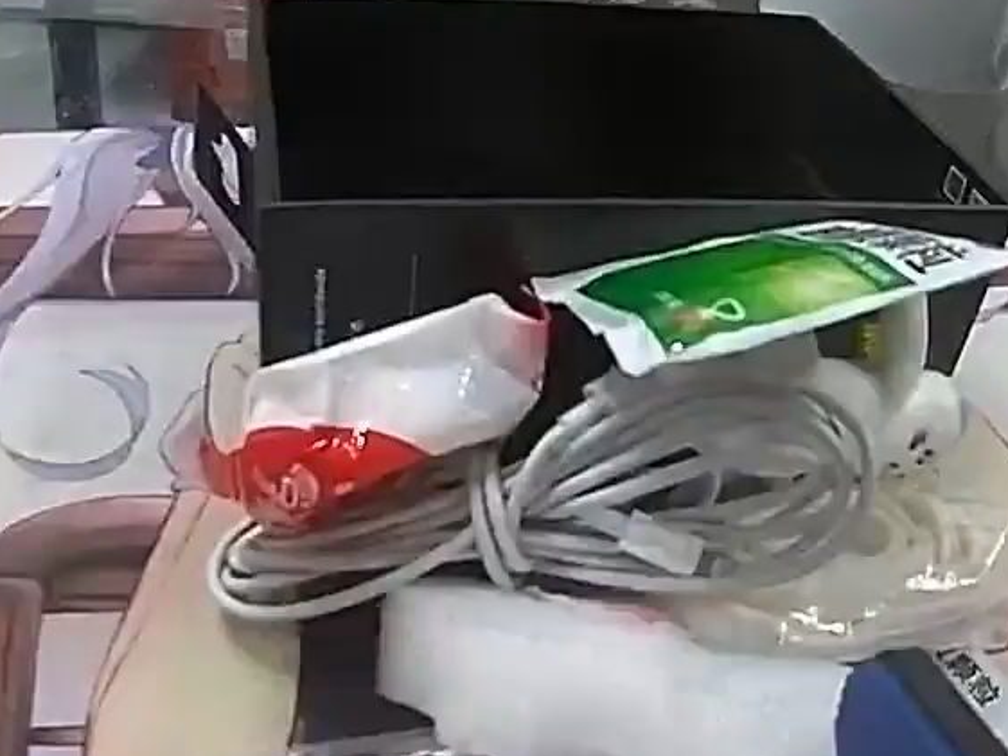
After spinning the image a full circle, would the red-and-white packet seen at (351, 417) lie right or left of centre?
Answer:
left
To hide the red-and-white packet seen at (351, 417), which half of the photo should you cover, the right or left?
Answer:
left
